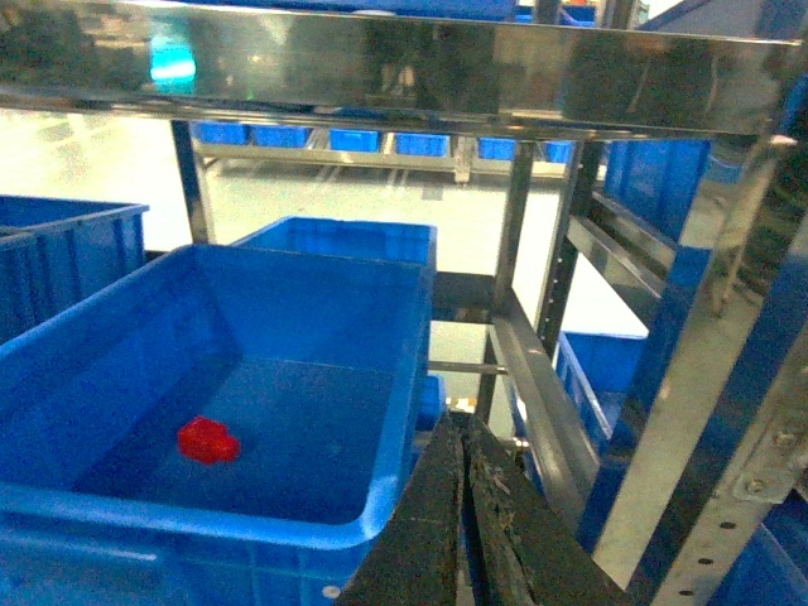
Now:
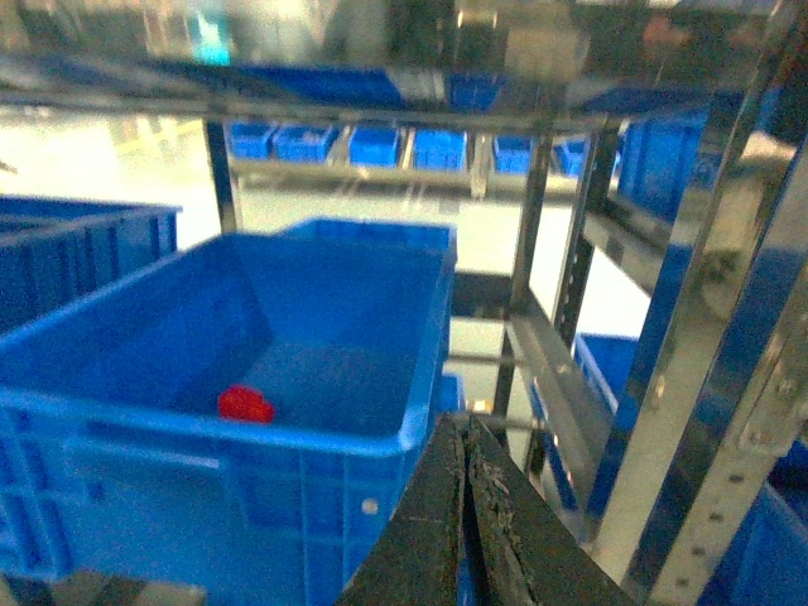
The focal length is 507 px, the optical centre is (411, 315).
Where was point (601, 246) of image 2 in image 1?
[585, 252]
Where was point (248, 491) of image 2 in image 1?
[193, 580]
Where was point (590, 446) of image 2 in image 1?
[576, 477]
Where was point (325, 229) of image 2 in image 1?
[300, 228]
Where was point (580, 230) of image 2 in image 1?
[564, 231]
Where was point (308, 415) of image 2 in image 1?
[277, 446]
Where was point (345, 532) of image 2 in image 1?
out of view
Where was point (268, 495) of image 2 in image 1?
[217, 583]
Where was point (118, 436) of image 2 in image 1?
[39, 524]
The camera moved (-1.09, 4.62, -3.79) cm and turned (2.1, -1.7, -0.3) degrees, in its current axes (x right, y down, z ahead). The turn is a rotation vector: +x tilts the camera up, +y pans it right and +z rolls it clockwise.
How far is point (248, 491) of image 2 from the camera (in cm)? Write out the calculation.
In image 1: (193, 580)
Lens distortion: small
With the camera's turn undone = (193, 580) rotated by (-2.1, 1.7, 0.3) degrees = (205, 600)
Shift in y = 600 - 491 = 109 px
Pixels from centre = 600 - 315 = 285 px
Depth = (focal length * move down - pixels from centre * move ahead) / shift = (507 * 4.62 - 285 * (-3.79)) / 109 = (2342.34 - (-1080.15)) / 109 = 3422.49 / 109 = 31.4 cm
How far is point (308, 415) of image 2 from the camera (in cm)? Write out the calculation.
In image 1: (277, 446)
Lens distortion: small
With the camera's turn undone = (277, 446) rotated by (-2.1, 1.7, 0.3) degrees = (291, 464)
Shift in y = 464 - 415 = 49 px
Pixels from centre = 464 - 315 = 149 px
Depth = (focal length * move down - pixels from centre * move ahead) / shift = (507 * 4.62 - 149 * (-3.79)) / 49 = (2342.34 - (-564.71)) / 49 = 2907.05 / 49 = 59.3 cm
